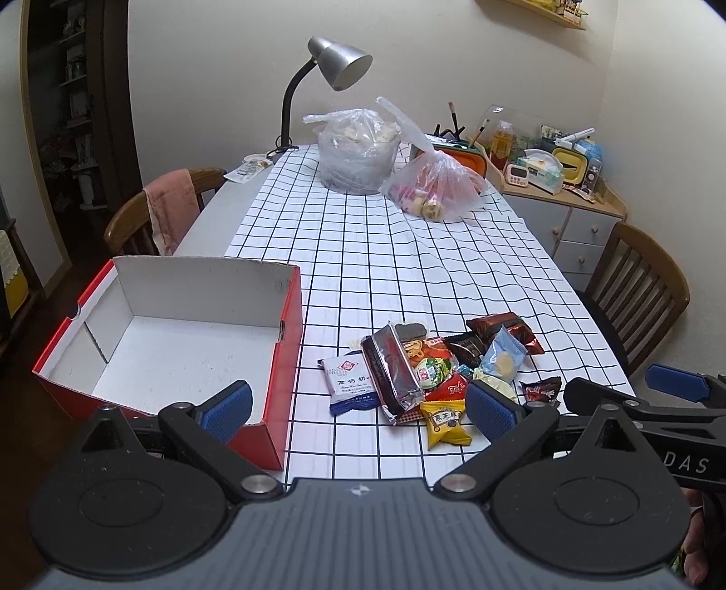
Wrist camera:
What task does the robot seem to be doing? It seems to be picking up snack packets from the table, probably to put them in the box.
Could you check which is nearer to the camera, the pale blue pouch at <504, 357> or the black grid at <408, 254>? Tell me briefly. the pale blue pouch
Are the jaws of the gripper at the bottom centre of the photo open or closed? Wide open
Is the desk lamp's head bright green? No, the lamp's head is silver.
